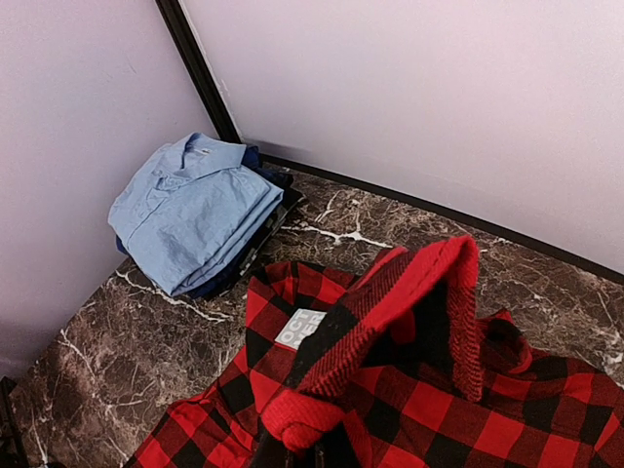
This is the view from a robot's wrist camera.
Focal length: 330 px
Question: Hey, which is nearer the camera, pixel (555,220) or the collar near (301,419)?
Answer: the collar near (301,419)

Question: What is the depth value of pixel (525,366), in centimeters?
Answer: about 24.0 cm

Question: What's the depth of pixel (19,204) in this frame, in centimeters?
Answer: about 41.7 cm

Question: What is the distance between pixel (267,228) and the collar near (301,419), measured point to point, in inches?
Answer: about 16.5 in

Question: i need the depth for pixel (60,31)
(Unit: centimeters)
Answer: about 37.2 cm

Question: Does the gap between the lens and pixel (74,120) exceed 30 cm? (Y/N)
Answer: Y

